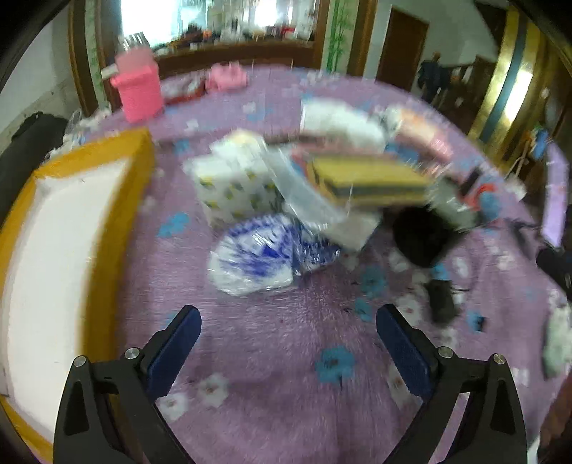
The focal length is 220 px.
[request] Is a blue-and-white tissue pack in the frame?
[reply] yep
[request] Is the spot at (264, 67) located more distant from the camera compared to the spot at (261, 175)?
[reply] yep
